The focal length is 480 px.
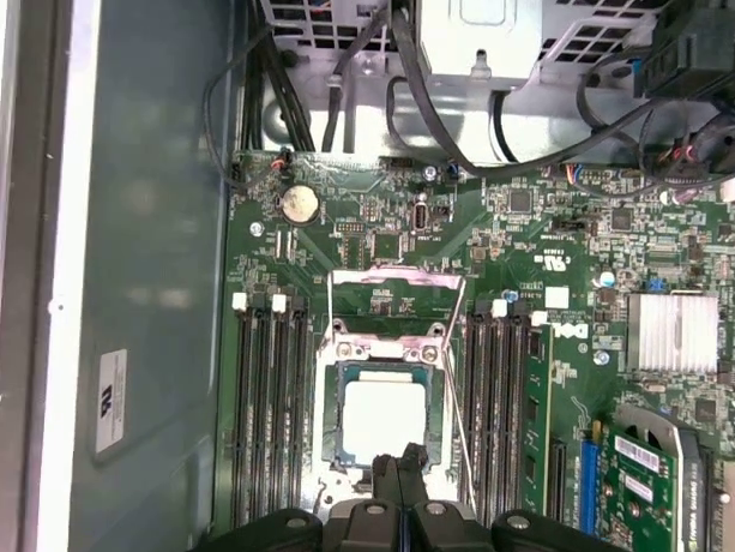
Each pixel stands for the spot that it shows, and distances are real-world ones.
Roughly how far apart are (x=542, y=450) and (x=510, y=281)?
0.090 meters

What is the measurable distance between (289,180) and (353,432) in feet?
0.465

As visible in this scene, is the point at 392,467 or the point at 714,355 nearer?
the point at 392,467

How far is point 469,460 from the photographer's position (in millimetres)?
259

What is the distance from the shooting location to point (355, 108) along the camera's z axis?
0.284 metres

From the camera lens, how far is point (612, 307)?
266 millimetres

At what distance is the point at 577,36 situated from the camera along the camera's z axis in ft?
0.823

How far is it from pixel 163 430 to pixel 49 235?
0.357 feet

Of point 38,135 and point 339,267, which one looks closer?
point 38,135

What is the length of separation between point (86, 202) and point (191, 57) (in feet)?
0.388

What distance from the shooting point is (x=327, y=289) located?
0.863 ft

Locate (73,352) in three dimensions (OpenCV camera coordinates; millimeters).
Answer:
(-70, 18, 112)

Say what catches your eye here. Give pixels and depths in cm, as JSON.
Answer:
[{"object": "finned heat sink", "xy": [674, 333], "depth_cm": 25.7}, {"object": "coin battery", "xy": [299, 205], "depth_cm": 26.0}, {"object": "cpu", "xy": [383, 423], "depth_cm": 25.2}]

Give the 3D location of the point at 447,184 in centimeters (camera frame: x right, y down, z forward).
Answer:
(4.5, -5.1, 26.8)

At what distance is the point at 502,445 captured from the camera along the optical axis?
258mm

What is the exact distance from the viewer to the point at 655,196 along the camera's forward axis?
27.0cm

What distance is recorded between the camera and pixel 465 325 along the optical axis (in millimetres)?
263

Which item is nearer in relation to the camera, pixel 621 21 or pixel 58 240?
pixel 58 240
